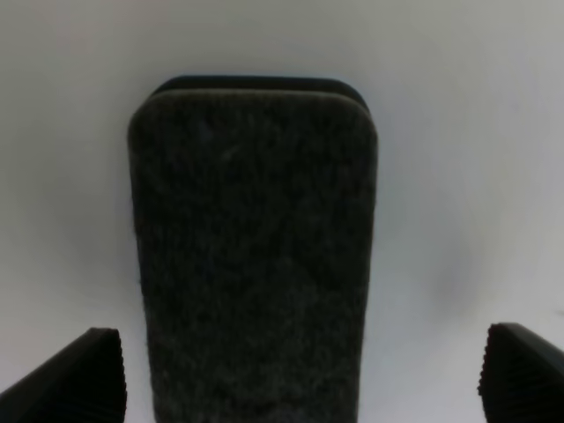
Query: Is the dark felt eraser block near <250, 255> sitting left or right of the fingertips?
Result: left
